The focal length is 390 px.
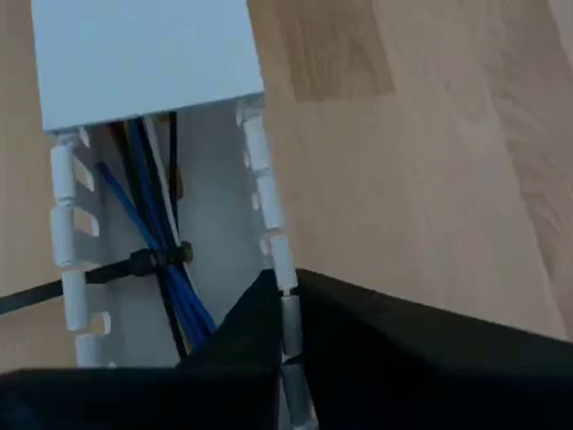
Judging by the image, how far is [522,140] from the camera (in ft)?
0.555

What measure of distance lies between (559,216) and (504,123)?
0.143ft

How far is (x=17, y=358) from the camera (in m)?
0.118

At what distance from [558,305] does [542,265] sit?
0.015 meters

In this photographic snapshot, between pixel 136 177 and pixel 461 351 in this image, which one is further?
pixel 136 177

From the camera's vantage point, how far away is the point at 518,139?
169 mm

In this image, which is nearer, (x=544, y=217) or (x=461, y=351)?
(x=461, y=351)

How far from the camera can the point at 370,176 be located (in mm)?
154

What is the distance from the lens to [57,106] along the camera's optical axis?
3.63 inches

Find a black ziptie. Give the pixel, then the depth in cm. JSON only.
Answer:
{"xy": [156, 259], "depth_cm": 11.9}

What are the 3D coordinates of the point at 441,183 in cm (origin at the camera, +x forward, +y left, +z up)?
(15.8, -6.1, 1.2)

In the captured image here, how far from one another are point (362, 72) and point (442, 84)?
0.035 m

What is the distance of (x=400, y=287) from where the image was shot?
14.4cm

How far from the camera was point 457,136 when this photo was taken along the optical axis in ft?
0.541

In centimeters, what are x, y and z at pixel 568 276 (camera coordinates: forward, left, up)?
(15.6, -10.7, -2.4)

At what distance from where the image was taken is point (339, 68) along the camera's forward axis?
0.540 ft

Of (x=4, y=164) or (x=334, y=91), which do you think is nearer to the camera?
(x=4, y=164)
